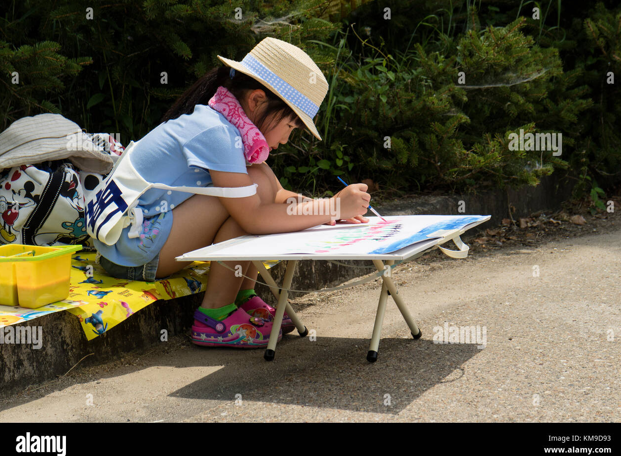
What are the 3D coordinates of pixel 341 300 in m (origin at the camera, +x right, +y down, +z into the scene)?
(0.15, 0.36, 3.13)

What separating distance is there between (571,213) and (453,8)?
6.33ft

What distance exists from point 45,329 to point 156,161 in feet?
2.25

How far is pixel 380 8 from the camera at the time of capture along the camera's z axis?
15.9ft

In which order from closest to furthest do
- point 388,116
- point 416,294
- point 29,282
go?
1. point 29,282
2. point 416,294
3. point 388,116

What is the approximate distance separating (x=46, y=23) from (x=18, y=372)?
1886 mm

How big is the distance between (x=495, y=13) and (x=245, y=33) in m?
2.87

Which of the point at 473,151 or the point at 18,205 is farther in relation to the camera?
the point at 473,151

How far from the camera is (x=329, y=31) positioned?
12.1 ft

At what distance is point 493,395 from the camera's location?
1878mm

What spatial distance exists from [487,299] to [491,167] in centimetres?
127

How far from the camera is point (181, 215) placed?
2.34 metres

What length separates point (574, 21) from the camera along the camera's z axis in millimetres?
4973

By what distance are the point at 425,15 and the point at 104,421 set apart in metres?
4.19

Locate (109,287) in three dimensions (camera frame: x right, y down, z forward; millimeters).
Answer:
(-740, 221, 2327)

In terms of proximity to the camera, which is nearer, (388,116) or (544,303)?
(544,303)

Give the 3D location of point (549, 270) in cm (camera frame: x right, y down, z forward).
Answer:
(127, 22, 334)

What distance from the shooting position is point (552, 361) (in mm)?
2131

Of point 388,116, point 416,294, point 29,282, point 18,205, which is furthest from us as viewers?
point 388,116

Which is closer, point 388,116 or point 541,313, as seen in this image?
point 541,313

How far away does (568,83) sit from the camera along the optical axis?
448 centimetres

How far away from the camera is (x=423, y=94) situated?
3.87m

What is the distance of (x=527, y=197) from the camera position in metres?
4.67
